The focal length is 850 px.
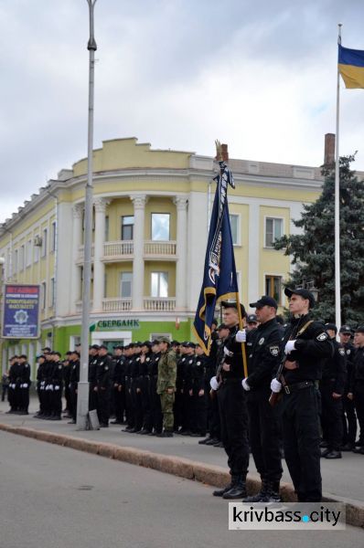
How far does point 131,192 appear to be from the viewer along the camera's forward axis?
45000 millimetres

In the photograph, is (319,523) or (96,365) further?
(96,365)

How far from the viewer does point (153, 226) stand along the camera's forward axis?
1797 inches

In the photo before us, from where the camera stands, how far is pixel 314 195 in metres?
47.7

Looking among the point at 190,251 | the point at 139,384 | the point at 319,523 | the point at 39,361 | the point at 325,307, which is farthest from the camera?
the point at 190,251

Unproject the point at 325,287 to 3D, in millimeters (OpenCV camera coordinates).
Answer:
(5728, 531, 33875)

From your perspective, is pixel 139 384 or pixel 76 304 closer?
pixel 139 384

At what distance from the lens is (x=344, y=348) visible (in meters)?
14.6

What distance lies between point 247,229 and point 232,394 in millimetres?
37332

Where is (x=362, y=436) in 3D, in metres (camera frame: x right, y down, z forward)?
(2.97, 2.67, 13.92)

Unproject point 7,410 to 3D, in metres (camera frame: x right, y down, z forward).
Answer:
(-6.26, 4.91, 30.42)

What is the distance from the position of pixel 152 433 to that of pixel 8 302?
895 inches

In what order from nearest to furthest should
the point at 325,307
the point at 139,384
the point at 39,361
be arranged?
the point at 139,384 < the point at 39,361 < the point at 325,307

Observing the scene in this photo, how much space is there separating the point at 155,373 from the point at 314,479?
32.9ft

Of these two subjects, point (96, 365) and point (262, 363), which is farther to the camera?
point (96, 365)

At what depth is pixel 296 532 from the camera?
7.55 metres

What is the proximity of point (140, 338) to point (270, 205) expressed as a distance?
10473 millimetres

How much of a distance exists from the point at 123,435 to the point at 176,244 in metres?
28.0

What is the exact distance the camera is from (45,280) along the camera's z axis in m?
53.6

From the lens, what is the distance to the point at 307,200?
47.6 meters

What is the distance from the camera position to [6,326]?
3900 cm

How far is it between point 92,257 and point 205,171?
25.4 ft

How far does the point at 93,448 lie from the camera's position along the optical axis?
48.4ft
